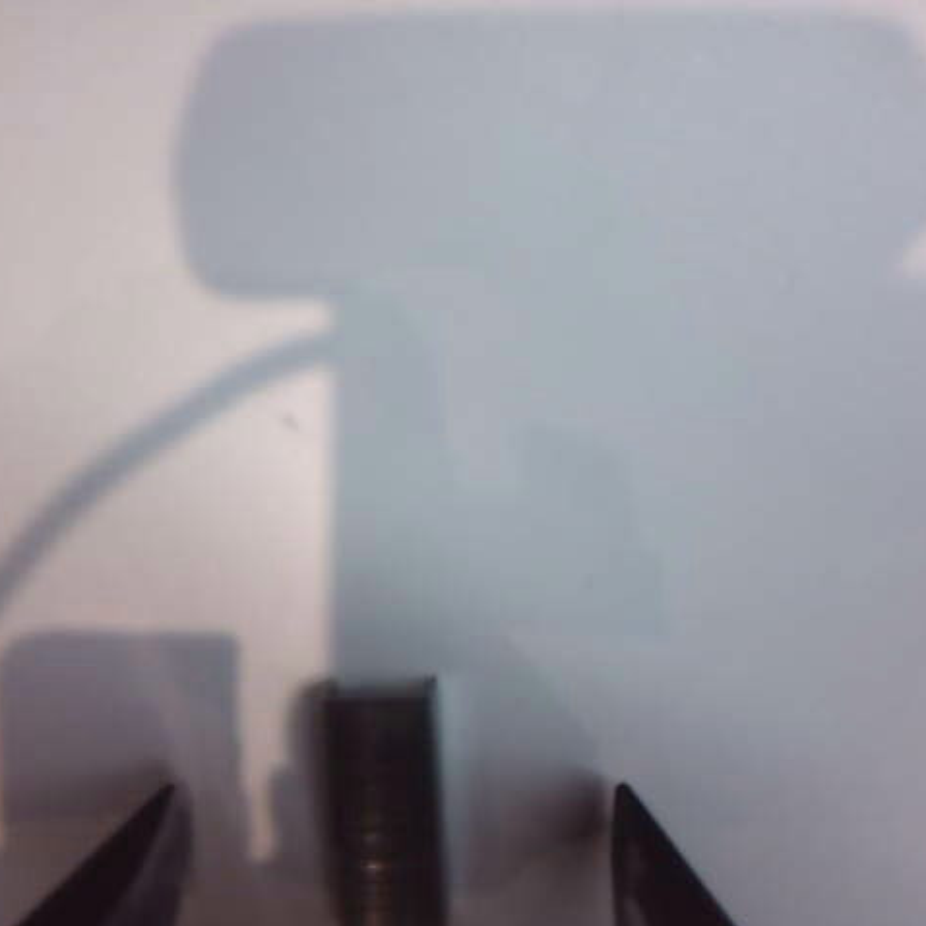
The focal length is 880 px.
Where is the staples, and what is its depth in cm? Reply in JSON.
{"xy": [382, 802], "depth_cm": 9.9}
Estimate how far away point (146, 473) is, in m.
0.102
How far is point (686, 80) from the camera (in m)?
0.091
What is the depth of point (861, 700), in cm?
10.0
